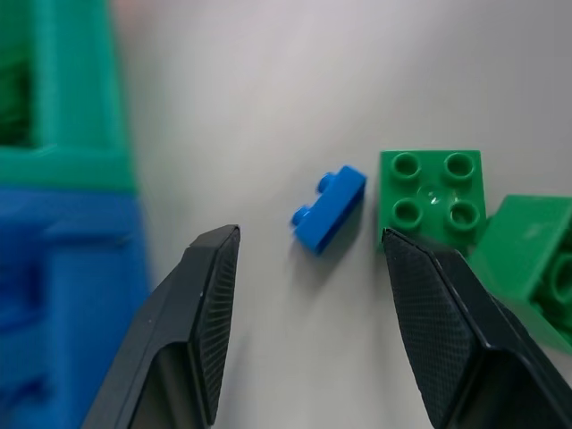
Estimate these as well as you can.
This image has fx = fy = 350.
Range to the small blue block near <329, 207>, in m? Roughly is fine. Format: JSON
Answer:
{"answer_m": 0.12}
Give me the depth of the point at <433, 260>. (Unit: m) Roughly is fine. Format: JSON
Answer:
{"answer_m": 0.07}
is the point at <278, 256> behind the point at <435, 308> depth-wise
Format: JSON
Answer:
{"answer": true}
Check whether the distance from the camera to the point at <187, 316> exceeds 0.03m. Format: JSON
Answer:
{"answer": true}
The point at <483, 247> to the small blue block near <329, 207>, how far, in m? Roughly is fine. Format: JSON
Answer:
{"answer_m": 0.05}
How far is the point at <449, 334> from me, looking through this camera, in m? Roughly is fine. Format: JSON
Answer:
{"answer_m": 0.07}
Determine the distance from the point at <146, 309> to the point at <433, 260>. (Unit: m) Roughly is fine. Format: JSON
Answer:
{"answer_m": 0.06}
